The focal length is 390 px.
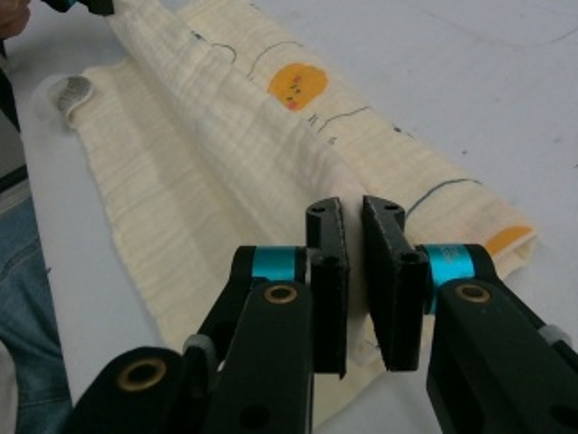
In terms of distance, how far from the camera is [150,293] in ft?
0.58

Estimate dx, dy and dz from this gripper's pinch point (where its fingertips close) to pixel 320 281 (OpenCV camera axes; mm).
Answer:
(-9, 6, -36)

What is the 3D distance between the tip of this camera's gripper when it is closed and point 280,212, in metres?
0.05

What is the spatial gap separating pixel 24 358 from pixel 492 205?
32.0 centimetres

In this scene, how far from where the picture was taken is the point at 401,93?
19.9cm

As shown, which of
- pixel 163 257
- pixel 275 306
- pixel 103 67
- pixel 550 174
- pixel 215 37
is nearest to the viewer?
pixel 275 306

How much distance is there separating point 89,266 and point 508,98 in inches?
8.55

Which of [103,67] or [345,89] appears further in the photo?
[103,67]

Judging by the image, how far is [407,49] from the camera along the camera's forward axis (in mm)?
216

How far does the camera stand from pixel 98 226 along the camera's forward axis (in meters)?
0.21

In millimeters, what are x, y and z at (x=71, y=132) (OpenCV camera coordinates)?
(-147, -57, 272)

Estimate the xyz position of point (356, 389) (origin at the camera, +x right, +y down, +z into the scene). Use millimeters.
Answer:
(23, 58, 130)

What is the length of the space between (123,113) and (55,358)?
0.18 metres

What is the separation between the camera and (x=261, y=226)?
16.3cm

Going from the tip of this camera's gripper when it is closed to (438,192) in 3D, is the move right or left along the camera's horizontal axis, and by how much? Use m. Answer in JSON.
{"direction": "right", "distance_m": 0.040}

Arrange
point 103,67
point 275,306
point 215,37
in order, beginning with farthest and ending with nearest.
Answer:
1. point 103,67
2. point 215,37
3. point 275,306

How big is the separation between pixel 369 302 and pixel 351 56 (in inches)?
6.86

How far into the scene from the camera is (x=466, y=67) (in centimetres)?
19.5

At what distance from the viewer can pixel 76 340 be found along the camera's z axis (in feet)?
0.58

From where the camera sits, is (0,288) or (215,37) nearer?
(215,37)

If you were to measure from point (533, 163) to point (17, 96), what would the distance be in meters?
0.37

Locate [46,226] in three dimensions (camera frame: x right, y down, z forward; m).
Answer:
(-0.136, 0.006, 0.227)

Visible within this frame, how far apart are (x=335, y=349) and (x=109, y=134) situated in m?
0.23

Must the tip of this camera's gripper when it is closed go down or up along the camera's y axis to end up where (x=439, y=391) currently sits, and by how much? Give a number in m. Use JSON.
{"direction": "down", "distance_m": 0.025}

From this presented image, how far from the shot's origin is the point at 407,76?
0.669 feet

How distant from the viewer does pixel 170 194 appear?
8.24 inches

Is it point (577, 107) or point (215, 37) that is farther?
point (215, 37)
